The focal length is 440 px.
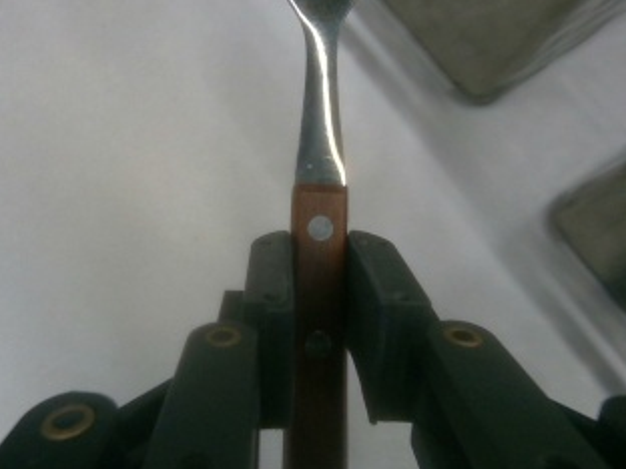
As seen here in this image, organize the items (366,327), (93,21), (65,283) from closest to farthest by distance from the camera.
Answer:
(366,327)
(65,283)
(93,21)

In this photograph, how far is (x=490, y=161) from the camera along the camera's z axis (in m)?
0.174

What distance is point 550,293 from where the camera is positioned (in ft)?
0.541

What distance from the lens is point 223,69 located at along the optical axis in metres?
0.181

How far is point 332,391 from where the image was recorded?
86 millimetres

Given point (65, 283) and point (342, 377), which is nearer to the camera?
point (342, 377)

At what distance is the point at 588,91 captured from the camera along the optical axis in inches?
7.09

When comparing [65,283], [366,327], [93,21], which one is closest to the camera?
[366,327]

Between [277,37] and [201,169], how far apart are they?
0.216 ft

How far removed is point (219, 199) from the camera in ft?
0.558

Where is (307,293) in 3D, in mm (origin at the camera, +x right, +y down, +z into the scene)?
(-1, 12, 87)

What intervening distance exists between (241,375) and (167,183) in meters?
0.130

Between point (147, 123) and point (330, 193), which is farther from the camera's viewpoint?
point (147, 123)

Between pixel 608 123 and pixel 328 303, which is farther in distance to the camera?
pixel 608 123

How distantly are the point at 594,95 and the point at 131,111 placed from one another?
0.187m

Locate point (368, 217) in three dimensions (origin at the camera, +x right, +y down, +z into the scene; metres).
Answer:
(0.021, -0.007, 0.170)

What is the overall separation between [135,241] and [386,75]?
0.121 m

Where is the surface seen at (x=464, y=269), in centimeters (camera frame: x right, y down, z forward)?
(5.6, 1.3, 16.6)

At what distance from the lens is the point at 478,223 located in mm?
170

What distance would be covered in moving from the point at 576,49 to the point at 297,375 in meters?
0.178

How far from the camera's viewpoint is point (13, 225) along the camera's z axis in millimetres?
167

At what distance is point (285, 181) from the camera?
0.564 feet

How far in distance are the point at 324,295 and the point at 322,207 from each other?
0.057ft
